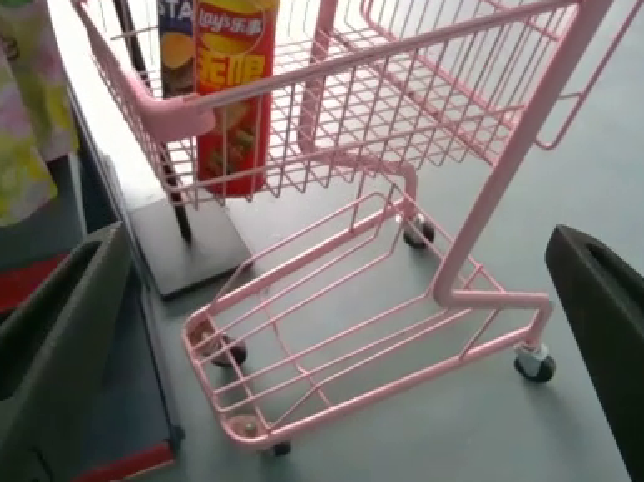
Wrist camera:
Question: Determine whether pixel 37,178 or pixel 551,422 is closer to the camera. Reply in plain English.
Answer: Pixel 37,178 is nearer the lens.

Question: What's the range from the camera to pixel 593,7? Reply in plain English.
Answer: Estimated at 49.0 centimetres.

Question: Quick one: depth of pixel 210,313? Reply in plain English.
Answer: Approximately 107.3 centimetres.

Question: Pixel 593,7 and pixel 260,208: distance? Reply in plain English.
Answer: About 109.8 centimetres, straight-line.

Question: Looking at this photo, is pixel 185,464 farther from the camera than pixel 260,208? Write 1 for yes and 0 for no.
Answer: 0

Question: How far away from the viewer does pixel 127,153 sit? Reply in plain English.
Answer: It's roughly 150.9 centimetres from the lens.

